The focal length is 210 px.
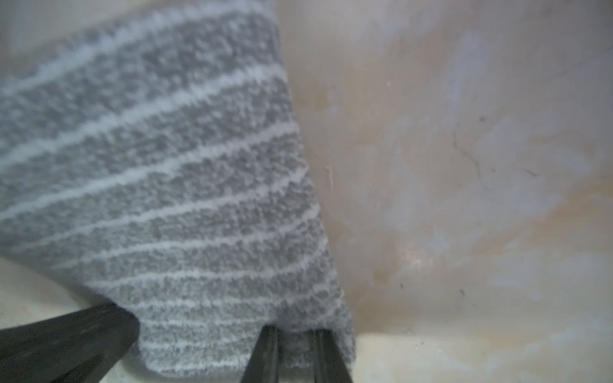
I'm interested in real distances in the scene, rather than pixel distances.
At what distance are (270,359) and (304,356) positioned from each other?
0.02 m

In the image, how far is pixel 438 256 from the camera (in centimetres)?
7.8

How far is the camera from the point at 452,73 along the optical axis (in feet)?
0.20

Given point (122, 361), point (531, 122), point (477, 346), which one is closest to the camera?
point (531, 122)

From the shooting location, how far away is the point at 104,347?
86 mm

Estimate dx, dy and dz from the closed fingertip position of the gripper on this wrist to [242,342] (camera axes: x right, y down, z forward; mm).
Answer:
(-29, 14, 7)

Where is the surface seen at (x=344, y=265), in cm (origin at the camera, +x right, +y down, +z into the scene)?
(1.7, 2.6, 8.7)

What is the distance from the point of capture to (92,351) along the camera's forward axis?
83 millimetres

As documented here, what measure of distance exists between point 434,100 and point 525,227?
0.160ft

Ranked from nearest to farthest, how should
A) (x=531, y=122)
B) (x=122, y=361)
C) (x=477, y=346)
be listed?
1. (x=531, y=122)
2. (x=477, y=346)
3. (x=122, y=361)

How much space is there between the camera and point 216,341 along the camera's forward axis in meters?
0.10

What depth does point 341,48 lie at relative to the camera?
63mm

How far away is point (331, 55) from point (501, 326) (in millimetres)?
110

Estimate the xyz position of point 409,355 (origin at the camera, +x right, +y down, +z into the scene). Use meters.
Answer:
(0.047, 0.064, 0.094)

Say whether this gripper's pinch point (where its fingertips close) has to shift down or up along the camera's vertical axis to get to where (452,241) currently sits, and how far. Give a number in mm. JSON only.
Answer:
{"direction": "up", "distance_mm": 36}

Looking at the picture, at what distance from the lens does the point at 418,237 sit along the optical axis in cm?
7.7

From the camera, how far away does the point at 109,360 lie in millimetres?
91

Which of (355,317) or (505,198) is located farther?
(355,317)

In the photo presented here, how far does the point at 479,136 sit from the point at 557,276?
0.05 metres

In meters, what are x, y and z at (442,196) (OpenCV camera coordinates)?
(0.046, 0.000, 0.071)

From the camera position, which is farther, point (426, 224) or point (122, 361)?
point (122, 361)

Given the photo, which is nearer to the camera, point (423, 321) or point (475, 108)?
point (475, 108)

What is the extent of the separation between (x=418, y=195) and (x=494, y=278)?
4.0 centimetres

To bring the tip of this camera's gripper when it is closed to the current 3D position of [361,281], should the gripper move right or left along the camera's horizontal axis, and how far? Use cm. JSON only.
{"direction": "right", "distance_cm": 2.3}

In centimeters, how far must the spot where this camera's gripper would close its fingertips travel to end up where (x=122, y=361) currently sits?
9.9

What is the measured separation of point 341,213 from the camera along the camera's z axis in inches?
3.14
